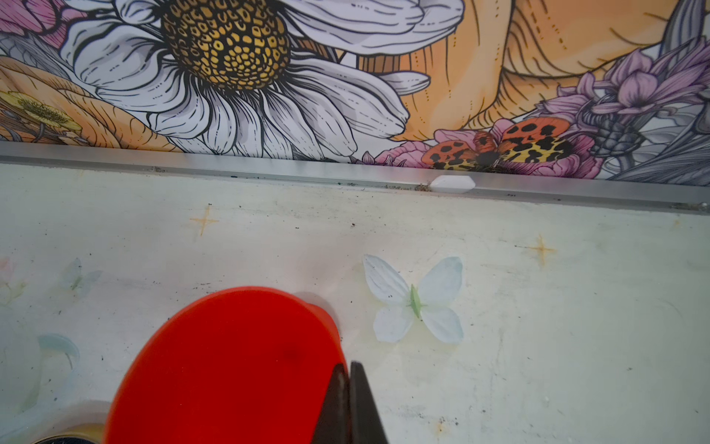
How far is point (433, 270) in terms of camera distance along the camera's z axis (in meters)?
0.26

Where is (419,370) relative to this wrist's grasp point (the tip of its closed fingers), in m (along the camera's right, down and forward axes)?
(0.070, 0.071, 0.144)

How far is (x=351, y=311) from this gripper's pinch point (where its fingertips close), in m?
0.16

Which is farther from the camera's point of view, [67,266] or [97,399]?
[67,266]

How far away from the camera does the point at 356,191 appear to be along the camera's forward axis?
29.3 cm

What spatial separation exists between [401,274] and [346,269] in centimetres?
5.9

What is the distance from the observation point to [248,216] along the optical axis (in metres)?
0.29

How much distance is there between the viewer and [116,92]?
25.2cm

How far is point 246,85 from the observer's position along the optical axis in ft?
0.75

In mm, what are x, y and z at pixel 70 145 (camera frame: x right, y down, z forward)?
(-397, -121, 356)

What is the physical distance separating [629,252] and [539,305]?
0.378ft

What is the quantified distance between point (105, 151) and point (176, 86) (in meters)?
0.20

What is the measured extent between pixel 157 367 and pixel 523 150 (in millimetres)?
346

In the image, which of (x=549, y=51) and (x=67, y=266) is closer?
(x=549, y=51)

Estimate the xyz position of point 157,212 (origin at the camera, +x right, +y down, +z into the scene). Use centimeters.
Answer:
(-22.8, -2.6, 29.7)

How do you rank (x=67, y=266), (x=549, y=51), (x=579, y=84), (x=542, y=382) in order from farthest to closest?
(x=67, y=266), (x=542, y=382), (x=579, y=84), (x=549, y=51)

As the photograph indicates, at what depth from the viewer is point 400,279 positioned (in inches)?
10.35

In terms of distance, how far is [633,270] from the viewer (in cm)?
25.6

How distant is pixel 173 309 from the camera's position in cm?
26.4

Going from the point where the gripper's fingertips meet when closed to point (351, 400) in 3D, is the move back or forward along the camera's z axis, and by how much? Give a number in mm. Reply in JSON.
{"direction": "back", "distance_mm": 20}

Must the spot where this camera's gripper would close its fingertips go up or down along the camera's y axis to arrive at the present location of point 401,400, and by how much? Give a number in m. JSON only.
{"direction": "down", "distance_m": 0.094}

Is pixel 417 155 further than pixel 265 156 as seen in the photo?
No

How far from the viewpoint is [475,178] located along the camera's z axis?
0.31m

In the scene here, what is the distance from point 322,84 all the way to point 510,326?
279 mm

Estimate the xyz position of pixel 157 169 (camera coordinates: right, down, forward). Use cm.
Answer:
(-24.6, -8.0, 32.1)

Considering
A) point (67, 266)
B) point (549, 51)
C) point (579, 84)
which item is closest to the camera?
point (549, 51)

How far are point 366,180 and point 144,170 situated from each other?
286 millimetres
